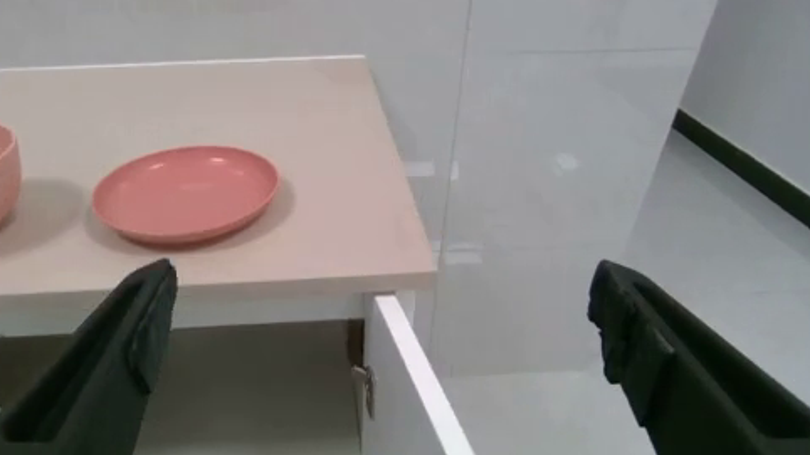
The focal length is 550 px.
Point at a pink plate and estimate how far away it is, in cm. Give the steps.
Position in the image: (185, 195)
Endpoints: (94, 194), (274, 194)
Span in the image = 274 - 94 = 180 px
Physical span ≈ 16.6 cm
Distance from the camera = focal length × physical span / span in the image = 550 × 16.6 / 180 = 50.7 cm
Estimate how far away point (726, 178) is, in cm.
185.5
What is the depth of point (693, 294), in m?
1.477
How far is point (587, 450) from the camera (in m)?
1.145
